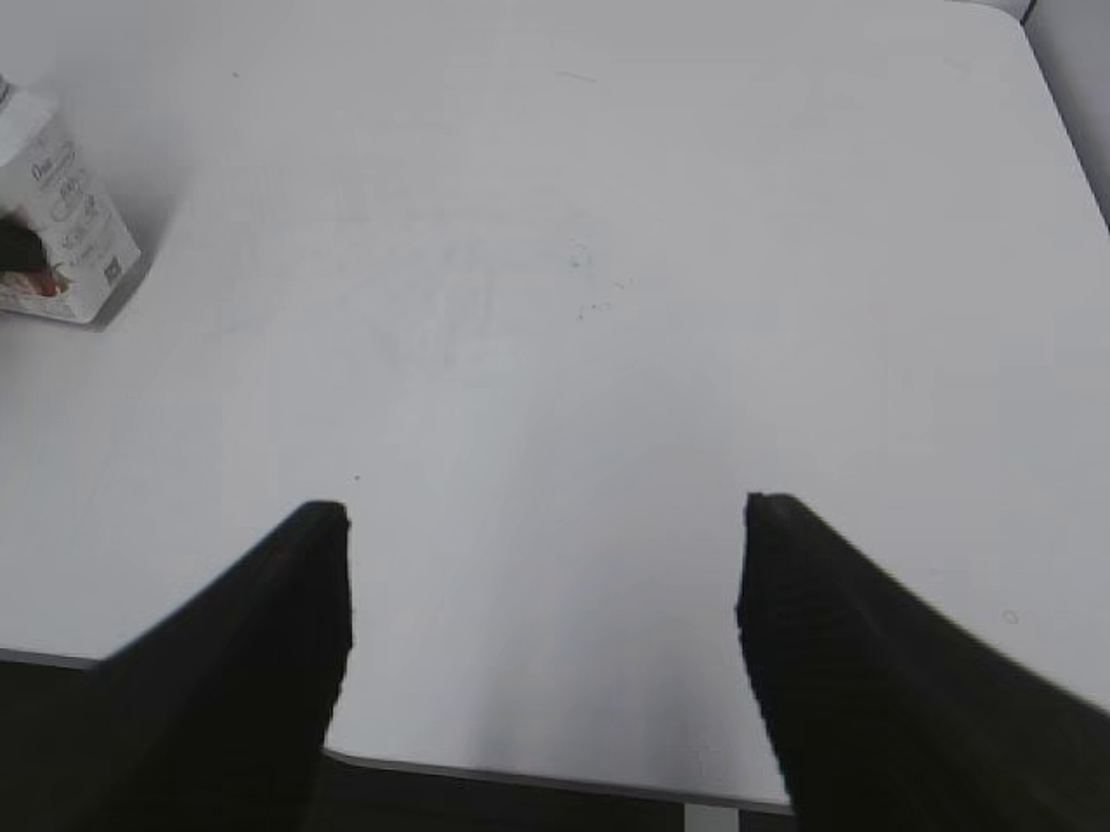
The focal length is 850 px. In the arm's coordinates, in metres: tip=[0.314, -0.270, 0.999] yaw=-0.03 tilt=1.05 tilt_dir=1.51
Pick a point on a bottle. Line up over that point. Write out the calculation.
Bottle: at (61, 217)
Spot straight below the gripper: (506, 829)
Gap right in the picture ≈ -0.212 m
Gap up in the picture ≈ 0.250 m
Picture right, in the arm's axes = (cos(yaw), sin(yaw)) = (cos(-0.03), sin(-0.03)) = (1.000, -0.030)
Picture up, in the arm's axes = (-sin(yaw), cos(yaw)) = (0.030, 1.000)
Move = gap right * picture right + gap up * picture up = -0.212 * (1.000, -0.030) + 0.250 * (0.030, 1.000) = (-0.204, 0.256) m
New position = tip + move = (0.314, -0.270) + (-0.204, 0.256) = (0.110, -0.014) m
Distance to move = sqrt((-0.204)^2 + 0.256^2) = 0.327 m
Already lined up (within 0.02 m)? 0.327 >= 0.02, so no
